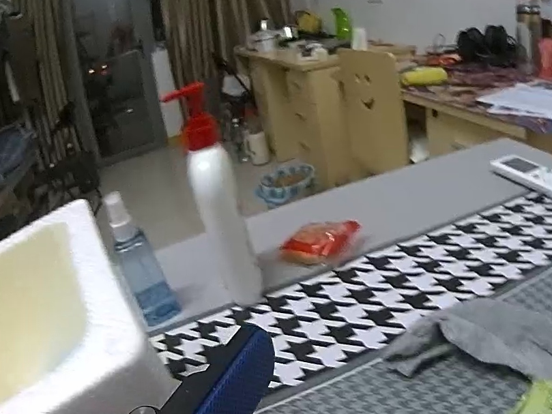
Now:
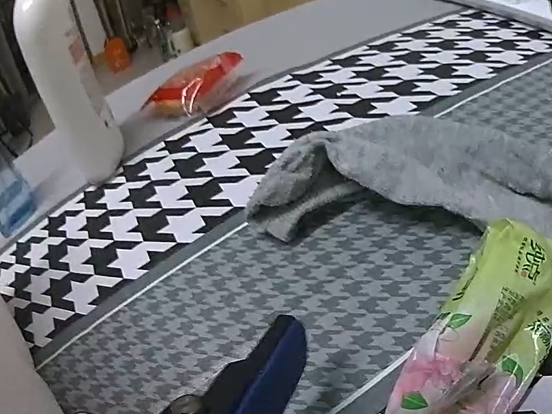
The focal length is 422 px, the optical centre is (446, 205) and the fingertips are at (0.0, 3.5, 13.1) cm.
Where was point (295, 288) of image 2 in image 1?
[413, 405]
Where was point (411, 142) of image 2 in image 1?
[490, 319]
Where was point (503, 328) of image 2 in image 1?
out of view
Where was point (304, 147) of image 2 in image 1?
[427, 323]
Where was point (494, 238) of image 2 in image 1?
[535, 387]
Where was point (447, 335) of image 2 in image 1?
out of view
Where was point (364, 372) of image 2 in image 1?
out of view
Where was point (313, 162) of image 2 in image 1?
[431, 332]
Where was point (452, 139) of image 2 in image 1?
[515, 319]
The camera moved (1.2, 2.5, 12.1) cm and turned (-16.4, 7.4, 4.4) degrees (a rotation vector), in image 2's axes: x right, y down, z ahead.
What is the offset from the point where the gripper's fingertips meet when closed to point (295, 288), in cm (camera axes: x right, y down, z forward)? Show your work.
Same point in image 1: (413, 405)
Lens distortion: too large to triangulate
Depth by eye ≈ 16.3 cm
Right of the camera ≈ -6.2 cm
Down from the camera ≈ 3.4 cm
From the fingertips = (right, down, depth) − fingertips = (-6.2, 3.4, 16.3) − (0.0, 3.5, 13.1) = (-6.2, -0.1, 3.2) cm
Would closing now pinch that exact spot? no
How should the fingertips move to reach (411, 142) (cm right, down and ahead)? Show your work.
Same point in image 1: (490, 319)
Lens distortion: too large to triangulate
Depth by eye ≈ 20.8 cm
Right of the camera = (x − centre x) × depth / focal length = (411 − 446) × 20.8 / 422 = -1.7 cm
Down from the camera = (y − centre y) × depth / focal length = (142 − 205) × 20.8 / 422 = -3.1 cm
From the fingertips = (right, down, depth) − fingertips = (-1.7, -3.1, 20.8) − (0.0, 3.5, 13.1) = (-1.7, -6.6, 7.7) cm
Would closing now pinch that exact spot? no
